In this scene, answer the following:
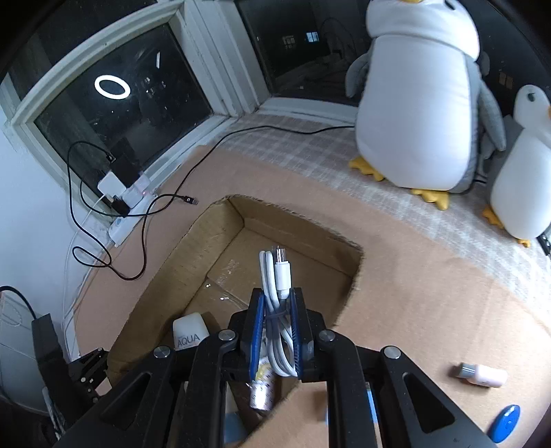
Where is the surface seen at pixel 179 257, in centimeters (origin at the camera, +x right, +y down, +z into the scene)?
(-10.3, 1.8, 21.2)

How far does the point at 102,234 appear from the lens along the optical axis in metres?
0.346

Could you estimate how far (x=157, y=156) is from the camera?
1.414 ft

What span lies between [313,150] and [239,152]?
0.472ft

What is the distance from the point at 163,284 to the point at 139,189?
0.856 ft

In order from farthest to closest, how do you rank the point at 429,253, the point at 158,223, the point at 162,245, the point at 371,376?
the point at 158,223
the point at 162,245
the point at 429,253
the point at 371,376

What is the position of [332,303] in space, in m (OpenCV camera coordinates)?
(0.054, 0.060, 0.192)

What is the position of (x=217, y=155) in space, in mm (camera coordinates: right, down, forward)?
(-118, -170, 397)

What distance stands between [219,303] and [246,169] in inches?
8.84

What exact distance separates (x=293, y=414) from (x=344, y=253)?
0.519 feet

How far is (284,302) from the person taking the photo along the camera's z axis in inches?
4.53

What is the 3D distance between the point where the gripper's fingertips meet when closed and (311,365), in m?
0.065

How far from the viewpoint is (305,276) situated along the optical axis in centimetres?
21.4

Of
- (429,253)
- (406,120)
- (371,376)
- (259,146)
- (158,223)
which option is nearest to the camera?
(371,376)

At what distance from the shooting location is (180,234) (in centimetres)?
30.8

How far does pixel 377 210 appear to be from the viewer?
0.239m

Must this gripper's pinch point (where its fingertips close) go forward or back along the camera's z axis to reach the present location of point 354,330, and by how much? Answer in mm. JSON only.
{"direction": "forward", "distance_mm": 50}

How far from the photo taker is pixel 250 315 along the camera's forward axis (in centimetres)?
9.2

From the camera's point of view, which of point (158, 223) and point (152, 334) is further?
point (158, 223)

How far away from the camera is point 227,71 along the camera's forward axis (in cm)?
36.7

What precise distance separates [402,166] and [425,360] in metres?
0.211

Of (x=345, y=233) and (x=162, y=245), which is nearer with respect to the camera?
(x=345, y=233)

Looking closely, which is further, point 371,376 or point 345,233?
point 345,233

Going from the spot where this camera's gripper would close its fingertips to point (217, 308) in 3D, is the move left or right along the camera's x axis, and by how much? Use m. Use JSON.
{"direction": "left", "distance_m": 0.067}

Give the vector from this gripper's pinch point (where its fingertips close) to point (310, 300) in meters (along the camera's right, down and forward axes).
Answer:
(0.032, 0.022, 0.072)

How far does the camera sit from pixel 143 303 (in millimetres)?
186

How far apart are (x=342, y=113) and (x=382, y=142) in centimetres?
18.5
